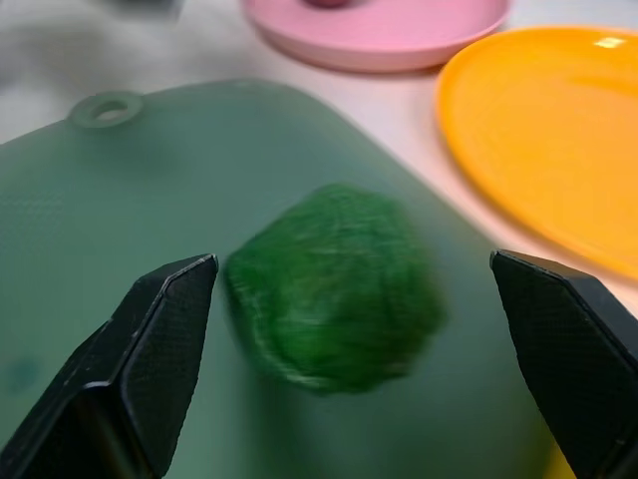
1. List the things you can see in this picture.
I can see a green board, a leafy-looking green object, an orange plate, a pink dish with something reddish in it, and two black gripper fingers.
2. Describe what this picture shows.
A robot gripper's two black fingers are poised on either side of a wrinkled green object on a green board, with an orange plate and a pink dish on the pale surface behind.
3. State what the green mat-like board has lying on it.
A crumpled-looking, rounded dark green object is lying on the board.
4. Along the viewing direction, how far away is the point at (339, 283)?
3.8 in
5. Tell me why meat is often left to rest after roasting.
Resting lets the juices settle back through the meat, so less runs out when it is sliced.
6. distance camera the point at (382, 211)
4.3 in
